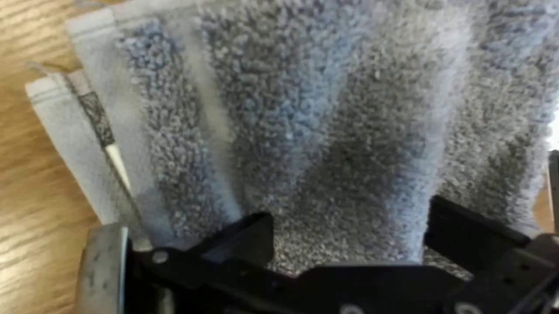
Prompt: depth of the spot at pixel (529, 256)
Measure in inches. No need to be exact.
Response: Around 4 in.

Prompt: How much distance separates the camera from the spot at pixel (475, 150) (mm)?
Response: Around 138 mm.

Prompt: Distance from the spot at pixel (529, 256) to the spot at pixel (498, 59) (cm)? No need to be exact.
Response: Around 7 cm.

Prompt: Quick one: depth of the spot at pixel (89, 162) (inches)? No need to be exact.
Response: Around 5 in.

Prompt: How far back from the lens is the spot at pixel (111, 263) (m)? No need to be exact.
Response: Around 0.09 m.

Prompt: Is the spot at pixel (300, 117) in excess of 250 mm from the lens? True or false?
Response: False.

